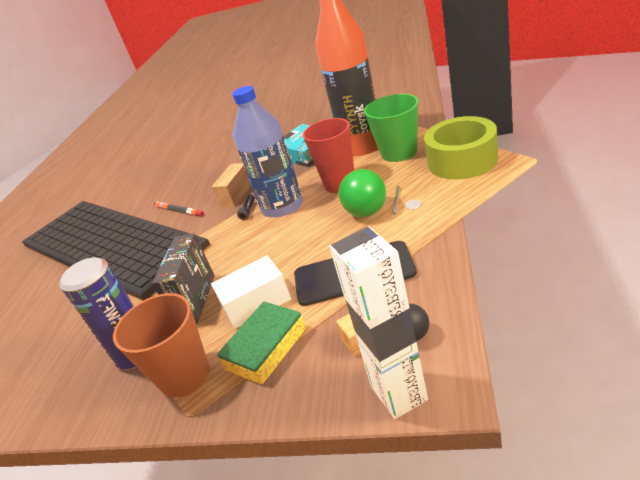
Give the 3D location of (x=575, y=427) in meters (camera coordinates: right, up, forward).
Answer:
(0.657, -0.482, 1.387)

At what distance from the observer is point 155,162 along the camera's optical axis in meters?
1.109

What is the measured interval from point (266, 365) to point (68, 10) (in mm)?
4499

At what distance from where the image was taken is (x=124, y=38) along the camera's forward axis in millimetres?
4611

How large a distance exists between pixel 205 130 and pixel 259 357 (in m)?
0.746

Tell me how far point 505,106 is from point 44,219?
2164mm

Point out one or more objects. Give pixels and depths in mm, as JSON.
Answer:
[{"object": "block", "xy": [231, 185], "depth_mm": 871}, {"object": "can", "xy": [98, 303], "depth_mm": 570}]

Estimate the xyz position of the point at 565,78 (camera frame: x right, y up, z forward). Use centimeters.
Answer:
(135.2, 89.0, 297.0)

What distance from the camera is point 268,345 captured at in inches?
22.43

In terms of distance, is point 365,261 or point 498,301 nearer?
point 365,261

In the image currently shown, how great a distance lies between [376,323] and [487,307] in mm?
1460

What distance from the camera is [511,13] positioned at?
317.0 cm

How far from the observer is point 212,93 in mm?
1375

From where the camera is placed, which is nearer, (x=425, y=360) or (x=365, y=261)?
(x=365, y=261)

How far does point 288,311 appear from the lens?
0.604 m

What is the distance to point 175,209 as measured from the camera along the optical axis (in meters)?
0.911

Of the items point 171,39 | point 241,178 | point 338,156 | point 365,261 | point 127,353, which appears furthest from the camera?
point 171,39

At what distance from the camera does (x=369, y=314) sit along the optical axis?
1.369 feet
